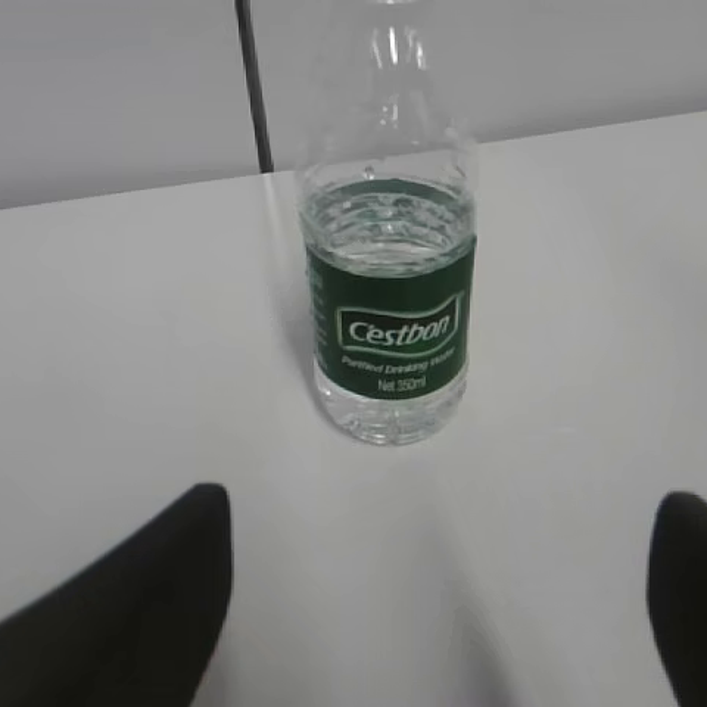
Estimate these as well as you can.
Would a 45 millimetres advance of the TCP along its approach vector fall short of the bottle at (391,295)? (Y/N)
Y

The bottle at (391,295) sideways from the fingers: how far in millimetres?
16 millimetres to the left

